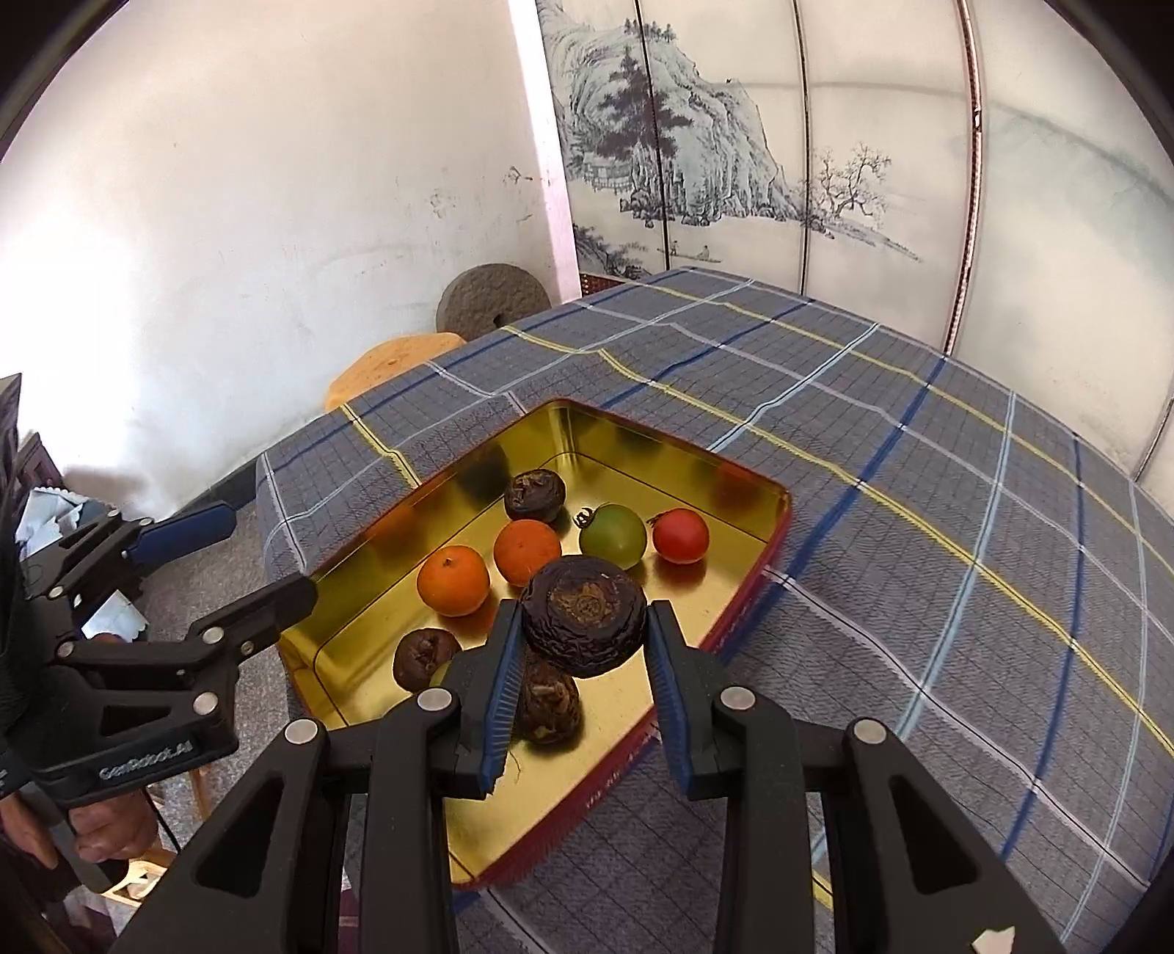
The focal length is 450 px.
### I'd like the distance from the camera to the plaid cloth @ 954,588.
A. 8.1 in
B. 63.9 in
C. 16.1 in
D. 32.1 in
A.

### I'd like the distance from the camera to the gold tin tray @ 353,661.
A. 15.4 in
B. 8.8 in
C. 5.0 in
B.

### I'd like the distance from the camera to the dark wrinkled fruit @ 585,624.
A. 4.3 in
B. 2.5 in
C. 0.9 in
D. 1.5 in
A.

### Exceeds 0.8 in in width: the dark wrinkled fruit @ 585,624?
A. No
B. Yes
B.

